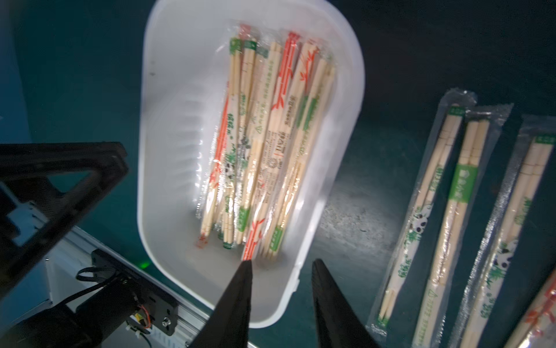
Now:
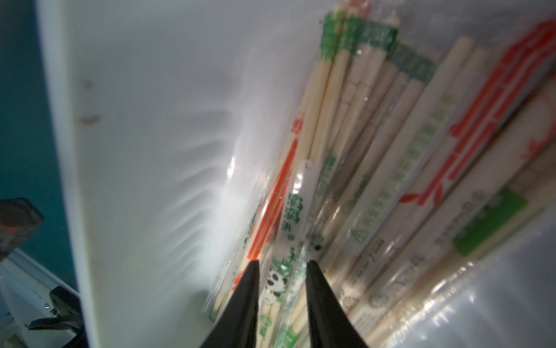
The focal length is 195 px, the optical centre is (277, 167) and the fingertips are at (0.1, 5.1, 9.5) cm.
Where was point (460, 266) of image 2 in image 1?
[300, 135]
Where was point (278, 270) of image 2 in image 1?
[229, 160]
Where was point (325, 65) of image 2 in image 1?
[232, 56]
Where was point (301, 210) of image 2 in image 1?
[233, 121]
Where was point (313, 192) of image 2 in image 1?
[237, 112]
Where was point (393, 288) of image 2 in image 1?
[276, 153]
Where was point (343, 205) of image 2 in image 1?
[251, 118]
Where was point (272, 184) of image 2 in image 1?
[222, 114]
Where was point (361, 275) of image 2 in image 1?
[265, 153]
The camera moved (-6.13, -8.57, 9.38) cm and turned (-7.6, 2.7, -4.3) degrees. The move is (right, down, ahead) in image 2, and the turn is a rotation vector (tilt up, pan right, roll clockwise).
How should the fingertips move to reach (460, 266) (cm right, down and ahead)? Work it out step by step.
In image 1: (300, 135)
Lens distortion: small
Corrected for the turn = (300, 135) rotated by (7.6, -2.7, 4.3) degrees = (295, 109)
Disparity in x = 295 − 460 = -165 px
Pixels from centre = 295 − 277 = 18 px
Depth = (focal length × move right − pixels from centre × move ahead) ÷ disparity = (195 × (-6.13) − 18 × 9.38) ÷ (-165) = (-1195.35 − 168.84) ÷ (-165) = -1364.19 ÷ (-165) = 8.3 cm
Right of the camera ≈ 7.8 cm
Down from the camera ≈ 4.0 cm
From the fingertips = (right, down, depth) − fingertips = (7.8, 4.0, 8.3) − (0.1, 5.1, 9.5) = (7.7, -1.1, -1.2) cm
Between the fingers? no
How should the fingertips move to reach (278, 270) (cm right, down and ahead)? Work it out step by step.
In image 1: (229, 160)
Lens distortion: small
Corrected for the turn = (229, 160) rotated by (7.6, -2.7, 4.3) degrees = (220, 130)
Disparity in y = 130 − 270 = -140 px
Pixels from centre = 130 − 167 = -37 px
Depth = (focal length × move down − pixels from centre × move ahead) ÷ disparity = (195 × (-8.57) − (-37) × 9.38) ÷ (-140) = (-1671.15 − (-347.06)) ÷ (-140) = -1324.09 ÷ (-140) = 9.5 cm
Right of the camera ≈ 0.1 cm
Down from the camera ≈ 4.7 cm
From the fingertips = (right, down, depth) − fingertips = (0.1, 4.7, 9.5) − (0.1, 5.1, 9.5) = (0.0, -0.4, 0.0) cm
Between the fingers? yes
